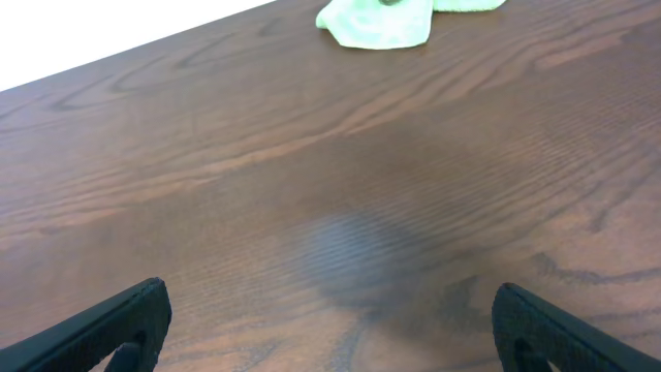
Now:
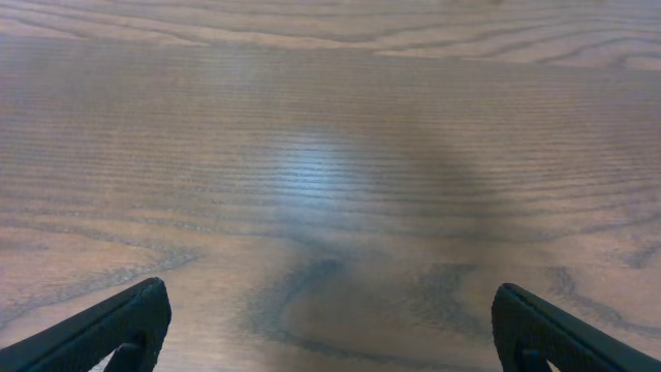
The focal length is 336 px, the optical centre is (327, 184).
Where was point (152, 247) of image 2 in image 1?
[241, 349]
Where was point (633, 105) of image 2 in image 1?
[553, 100]
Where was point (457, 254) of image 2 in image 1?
[460, 272]
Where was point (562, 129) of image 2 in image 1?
[506, 141]
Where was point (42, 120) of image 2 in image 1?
[127, 282]
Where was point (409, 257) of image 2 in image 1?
[426, 288]
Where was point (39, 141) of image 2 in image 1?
hidden
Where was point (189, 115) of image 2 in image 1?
[228, 238]
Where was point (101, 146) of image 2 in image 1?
[175, 286]
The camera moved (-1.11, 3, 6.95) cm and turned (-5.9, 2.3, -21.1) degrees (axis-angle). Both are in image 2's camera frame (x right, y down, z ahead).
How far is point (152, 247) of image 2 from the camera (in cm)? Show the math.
In image 1: (241, 349)
Lens distortion: small
Corrected for the turn = (241, 349) rotated by (5.9, -2.3, 21.1) degrees = (184, 268)
Shift in x = 184 - 152 = 32 px
Pixels from centre = 184 - 327 = -143 px
Depth = (focal length * move right - pixels from centre * move ahead) / shift = (336 * (-1.11) - (-143) * 6.95) / 32 = (-372.96 - (-993.85)) / 32 = 620.89 / 32 = 19.4 cm
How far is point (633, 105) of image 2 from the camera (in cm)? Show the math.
In image 1: (553, 100)
Lens distortion: small
Corrected for the turn = (553, 100) rotated by (5.9, -2.3, 21.1) degrees = (559, 151)
Shift in x = 559 - 633 = -74 px
Pixels from centre = 559 - 327 = 232 px
Depth = (focal length * move right - pixels from centre * move ahead) / shift = (336 * (-1.11) - 232 * 6.95) / (-74) = (-372.96 - 1612.4) / (-74) = -1985.36 / (-74) = 26.8 cm
